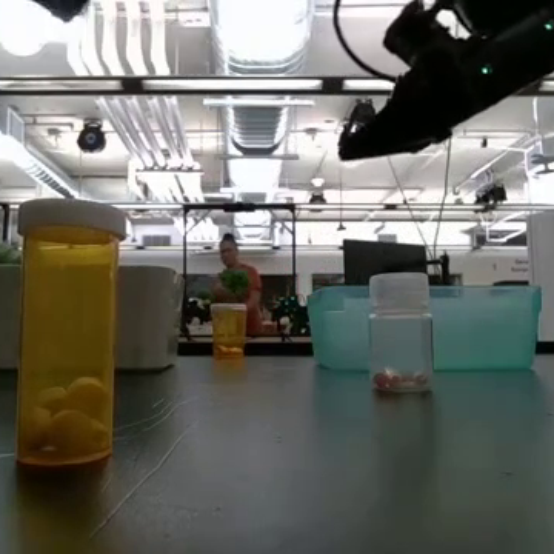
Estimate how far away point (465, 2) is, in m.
0.453
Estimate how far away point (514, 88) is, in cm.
43.8
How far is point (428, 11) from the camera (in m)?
0.414
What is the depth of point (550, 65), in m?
0.429
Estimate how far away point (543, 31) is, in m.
0.416
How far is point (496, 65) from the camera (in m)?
0.424
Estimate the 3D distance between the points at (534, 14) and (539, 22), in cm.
1.0
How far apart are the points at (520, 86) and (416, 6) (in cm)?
11.8
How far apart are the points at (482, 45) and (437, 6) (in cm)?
5.2
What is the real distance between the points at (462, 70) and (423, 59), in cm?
2.9
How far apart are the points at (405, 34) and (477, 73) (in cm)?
7.0
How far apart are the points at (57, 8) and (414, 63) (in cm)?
26.6
